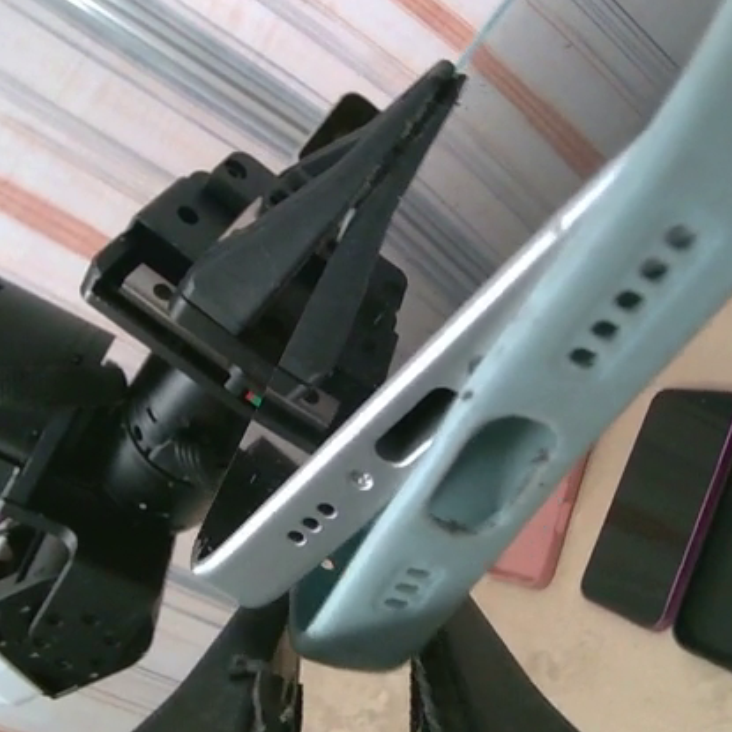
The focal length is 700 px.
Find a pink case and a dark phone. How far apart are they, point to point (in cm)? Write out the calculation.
Pink case: at (530, 560), depth ≈ 49.8 cm
Dark phone: at (644, 554), depth ≈ 41.0 cm
Difference in the image plane ≈ 5.5 cm
Depth difference = 49.8 - 41.0 = 8.8 cm
Straight-line distance = sqrt(difference in the image plane^2 + depth difference^2) = sqrt(5.5^2 + 8.8^2) = 10.4 cm
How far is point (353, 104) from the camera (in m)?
0.25
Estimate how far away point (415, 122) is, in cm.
15.5
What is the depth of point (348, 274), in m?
0.17
